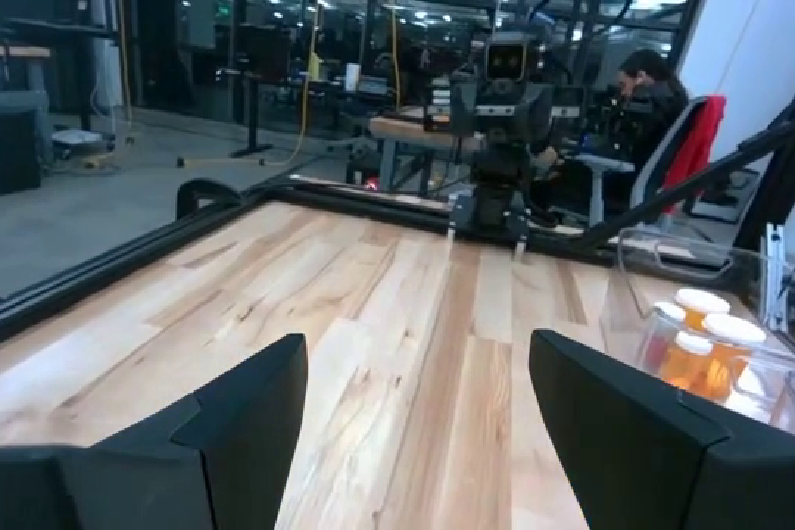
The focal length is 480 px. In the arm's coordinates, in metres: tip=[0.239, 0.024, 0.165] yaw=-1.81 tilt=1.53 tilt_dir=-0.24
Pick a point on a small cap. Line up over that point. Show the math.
Small cap: at (697, 345)
Where the gripper would land: below the image
Gap right in the image ~ 0.282 m
Gap up in the image ~ 0.254 m
Image right, in the arm's axes = (cos(yaw), sin(yaw)) = (cos(-1.81), sin(-1.81)) = (-0.237, -0.972)
Image up, in the arm's axes = (-sin(yaw), cos(yaw)) = (0.972, -0.237)
Move = gap right * image right + gap up * image up = 0.282 * (-0.237, -0.972) + 0.254 * (0.972, -0.237) = (0.180, -0.334) m
New position = tip + move = (0.239, 0.024) + (0.180, -0.334) = (0.419, -0.310) m
Length of the move = sqrt(0.180**2 + (-0.334)**2) = 0.379 m
Already lined up (within 0.02 m)? 0.379 >= 0.02, so no
